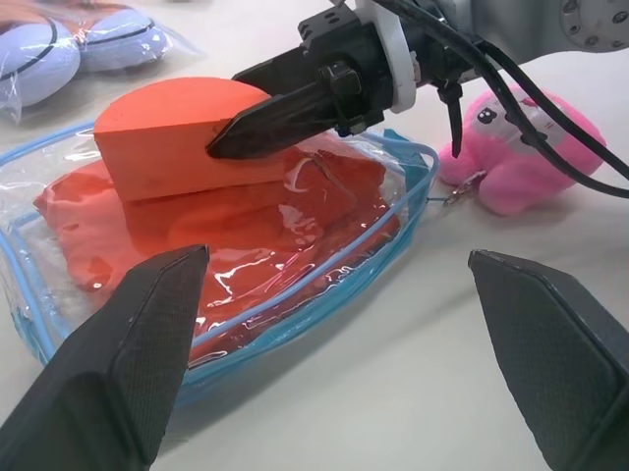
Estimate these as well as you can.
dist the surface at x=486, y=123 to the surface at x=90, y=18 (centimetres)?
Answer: My estimate is 42 centimetres.
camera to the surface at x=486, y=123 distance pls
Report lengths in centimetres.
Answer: Around 28 centimetres.
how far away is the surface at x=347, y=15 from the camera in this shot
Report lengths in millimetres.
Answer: Maybe 186 millimetres.
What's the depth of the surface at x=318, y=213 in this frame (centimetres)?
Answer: The depth is 22 centimetres.
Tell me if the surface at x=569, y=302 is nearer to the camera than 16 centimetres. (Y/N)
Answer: Y.
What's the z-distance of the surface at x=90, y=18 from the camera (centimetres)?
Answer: Its depth is about 41 centimetres.
